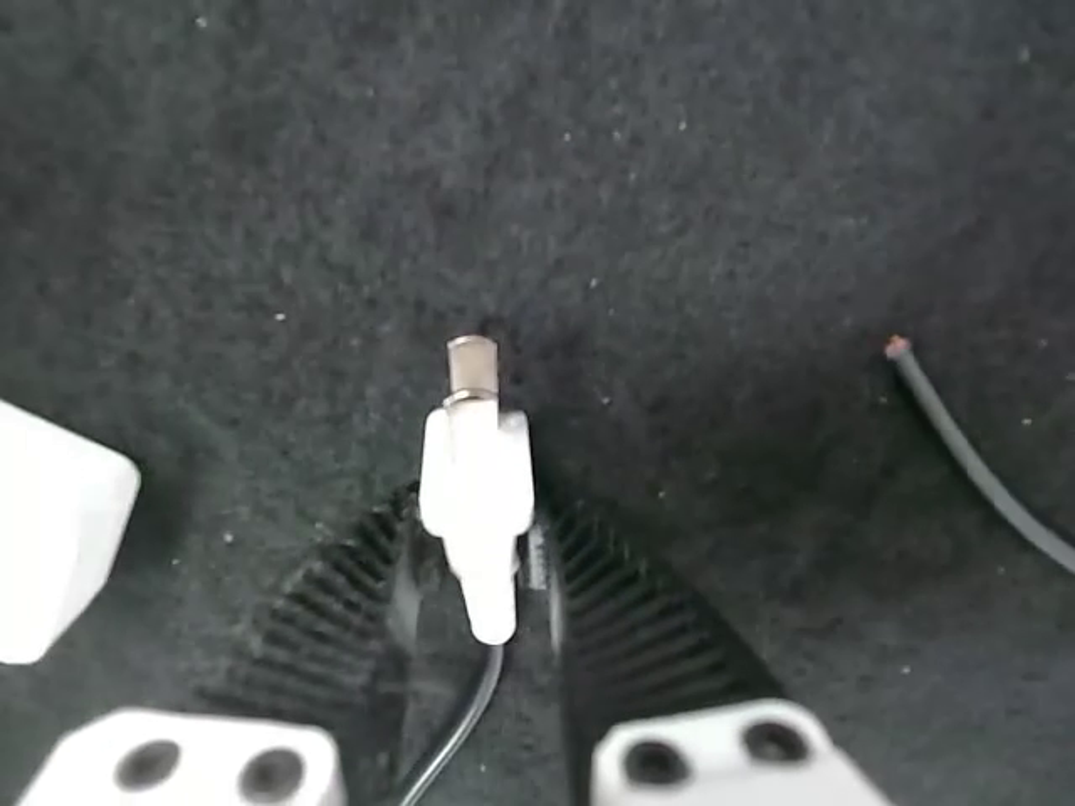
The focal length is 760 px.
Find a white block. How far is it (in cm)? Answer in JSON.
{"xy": [52, 529], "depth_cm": 10.9}
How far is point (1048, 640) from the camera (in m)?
0.124
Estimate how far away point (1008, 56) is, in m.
0.085
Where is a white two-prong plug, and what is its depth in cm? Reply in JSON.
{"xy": [474, 477], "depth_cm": 10.4}
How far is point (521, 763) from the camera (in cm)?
14.2
